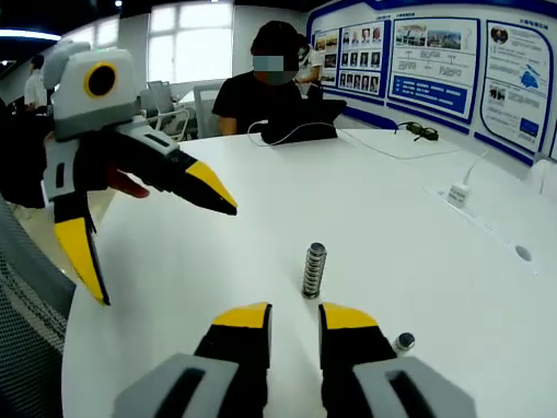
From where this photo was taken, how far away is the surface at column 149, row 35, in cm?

298.7 cm or so.

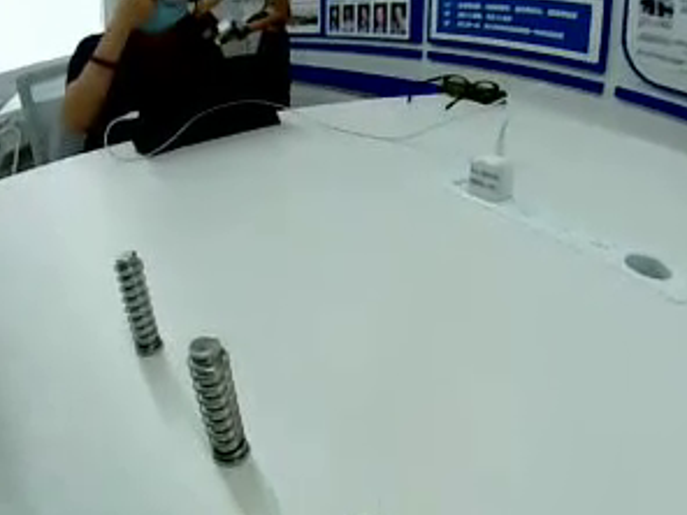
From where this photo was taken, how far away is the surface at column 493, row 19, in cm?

228.7 cm or so.

